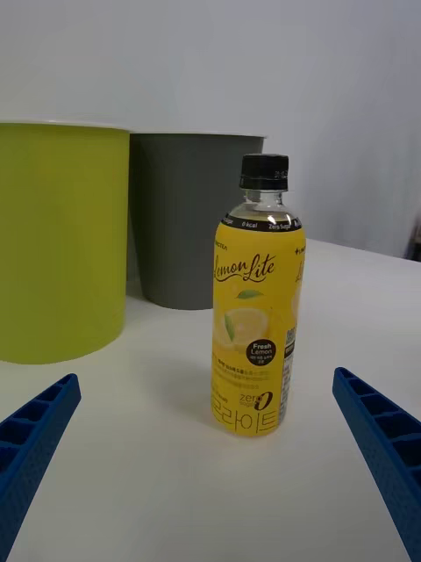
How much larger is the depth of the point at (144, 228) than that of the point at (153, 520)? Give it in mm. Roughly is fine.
259 millimeters
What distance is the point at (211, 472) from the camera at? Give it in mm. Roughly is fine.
234 millimeters
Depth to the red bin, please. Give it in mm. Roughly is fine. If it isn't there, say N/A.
N/A
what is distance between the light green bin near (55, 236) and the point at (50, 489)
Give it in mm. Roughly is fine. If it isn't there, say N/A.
200 millimeters
